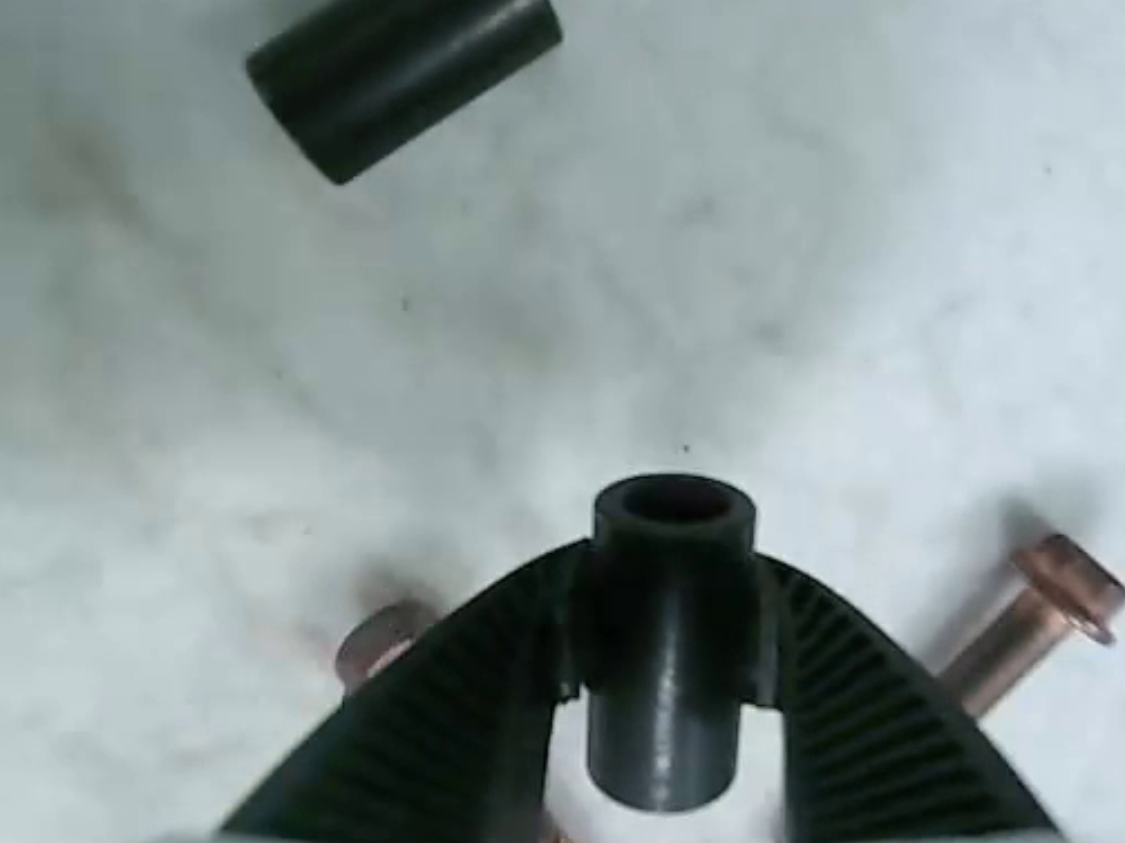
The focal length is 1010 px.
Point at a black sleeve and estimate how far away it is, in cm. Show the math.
Position in the image: (672, 645)
Edges: (674, 475), (674, 812)
Size in pixels = 812 - 475 = 337 px
Real size ≈ 3.9 cm
Depth = focal length * real size / size in pixels = 1010 * 3.9 / 337 = 11.7 cm
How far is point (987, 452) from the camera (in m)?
0.150
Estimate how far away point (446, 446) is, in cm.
13.5
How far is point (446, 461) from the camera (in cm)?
13.6
